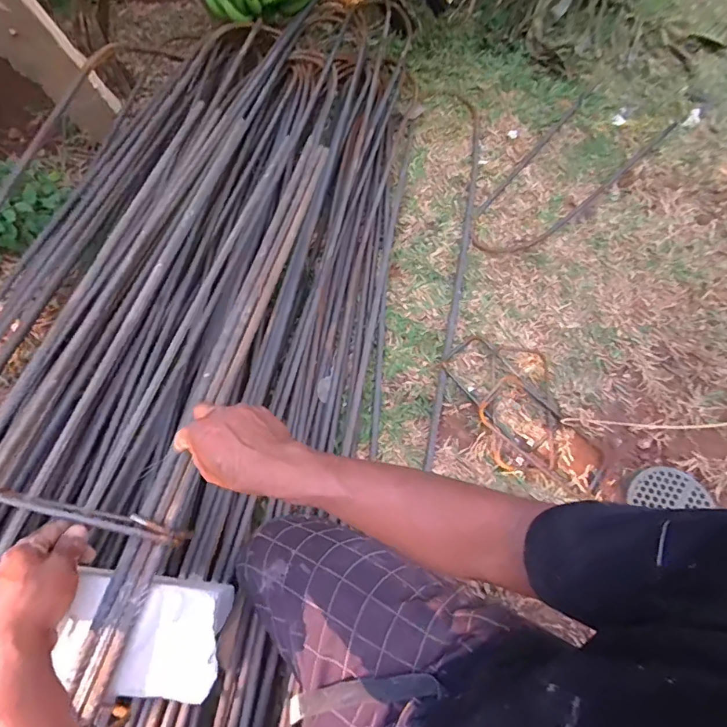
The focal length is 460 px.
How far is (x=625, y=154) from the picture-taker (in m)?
1.43

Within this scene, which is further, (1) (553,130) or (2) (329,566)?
(1) (553,130)

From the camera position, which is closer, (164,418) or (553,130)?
(164,418)

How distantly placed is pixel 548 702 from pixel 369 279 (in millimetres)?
880

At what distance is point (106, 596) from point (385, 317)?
722mm

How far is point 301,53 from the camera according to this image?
4.267 ft

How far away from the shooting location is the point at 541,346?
101.7 cm

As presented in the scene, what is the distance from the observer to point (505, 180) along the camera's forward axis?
4.355 feet

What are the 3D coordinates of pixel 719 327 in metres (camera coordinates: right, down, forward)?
(0.848, -0.086, 1.099)

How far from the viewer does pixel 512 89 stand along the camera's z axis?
1633 mm

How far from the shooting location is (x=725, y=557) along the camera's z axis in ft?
0.80

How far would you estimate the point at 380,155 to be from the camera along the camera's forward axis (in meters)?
1.29

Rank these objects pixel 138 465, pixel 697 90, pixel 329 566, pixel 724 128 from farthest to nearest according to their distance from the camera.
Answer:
pixel 697 90 > pixel 724 128 > pixel 138 465 > pixel 329 566

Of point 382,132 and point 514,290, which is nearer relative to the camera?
point 514,290

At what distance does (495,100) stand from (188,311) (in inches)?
51.57

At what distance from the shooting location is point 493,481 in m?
0.87

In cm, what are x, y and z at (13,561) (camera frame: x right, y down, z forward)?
(-31.2, 17.6, 41.0)

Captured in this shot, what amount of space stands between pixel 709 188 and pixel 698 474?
2.950 ft

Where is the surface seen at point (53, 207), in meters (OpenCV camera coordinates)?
(-0.664, -0.335, 0.988)

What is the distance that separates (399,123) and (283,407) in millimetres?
1020

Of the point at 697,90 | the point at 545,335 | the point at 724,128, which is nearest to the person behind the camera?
the point at 545,335

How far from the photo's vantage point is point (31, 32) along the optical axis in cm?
94.2

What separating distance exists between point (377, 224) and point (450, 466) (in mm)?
644
